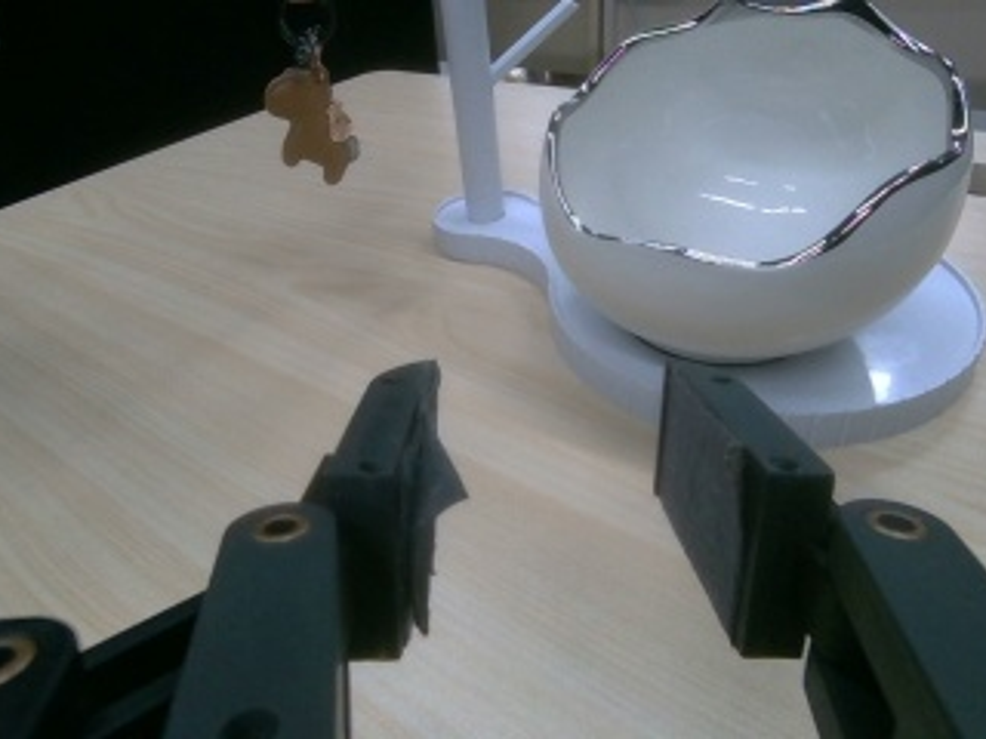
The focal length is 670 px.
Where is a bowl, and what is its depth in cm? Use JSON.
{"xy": [756, 167], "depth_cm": 26.8}
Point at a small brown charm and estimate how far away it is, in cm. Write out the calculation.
Position in the image: (297, 100)
Endpoints: (284, 139), (341, 110)
Apparent size = sqrt((341 - 284)**2 + (139 - 110)**2) = 64 px
True size ~ 3.1 cm
Distance from the camera = focal length * true size / apparent size = 670 * 3.1 / 64 = 32.5 cm
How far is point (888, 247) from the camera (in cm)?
18.3
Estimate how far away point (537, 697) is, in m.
0.166
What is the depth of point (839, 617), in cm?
6.8
